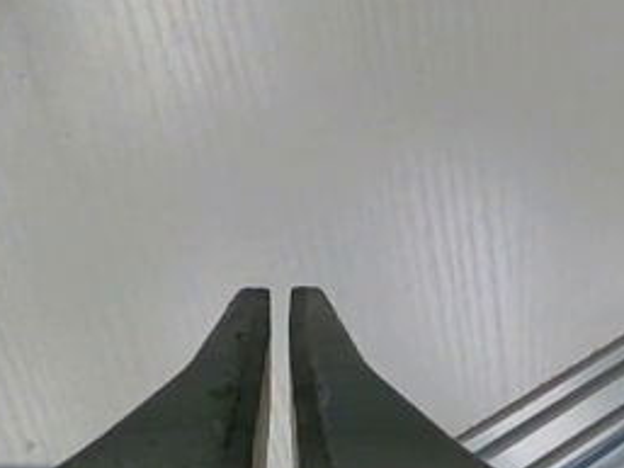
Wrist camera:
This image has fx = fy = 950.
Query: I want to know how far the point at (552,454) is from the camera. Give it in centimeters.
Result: approx. 42.4 cm
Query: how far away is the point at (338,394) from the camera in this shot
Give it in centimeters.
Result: approx. 10.0 cm
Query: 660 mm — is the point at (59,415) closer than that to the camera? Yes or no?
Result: yes
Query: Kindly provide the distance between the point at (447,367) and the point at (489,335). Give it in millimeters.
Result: approx. 20 mm
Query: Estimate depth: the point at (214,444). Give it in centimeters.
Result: approx. 8.6 cm
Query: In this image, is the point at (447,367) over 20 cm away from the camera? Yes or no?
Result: yes
